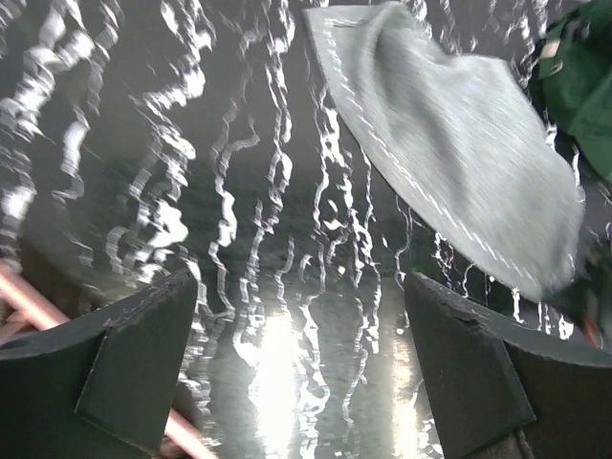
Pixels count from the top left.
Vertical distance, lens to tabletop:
14.3 in.
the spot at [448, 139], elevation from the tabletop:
0.7 in.
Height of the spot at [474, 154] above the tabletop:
0.7 in.
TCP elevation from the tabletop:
8.6 in.
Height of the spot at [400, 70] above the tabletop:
0.7 in.
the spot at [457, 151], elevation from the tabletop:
0.6 in.
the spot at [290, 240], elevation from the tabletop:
0.0 in.
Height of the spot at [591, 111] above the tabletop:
1.7 in.
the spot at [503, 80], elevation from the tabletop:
0.8 in.
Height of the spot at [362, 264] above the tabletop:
0.0 in.
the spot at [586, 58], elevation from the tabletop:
1.8 in.
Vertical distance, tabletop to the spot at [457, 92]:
0.9 in.
